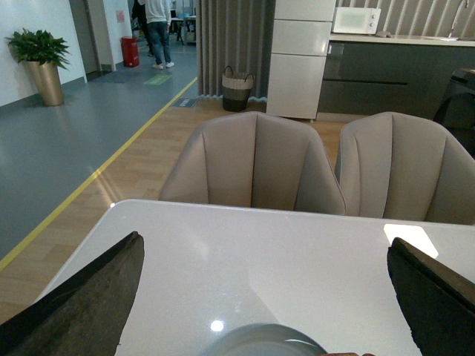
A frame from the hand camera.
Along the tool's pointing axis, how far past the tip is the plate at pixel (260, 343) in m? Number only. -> 0.178
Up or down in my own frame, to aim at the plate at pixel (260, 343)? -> down
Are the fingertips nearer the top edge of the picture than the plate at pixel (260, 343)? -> yes
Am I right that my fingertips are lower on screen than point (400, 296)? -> no
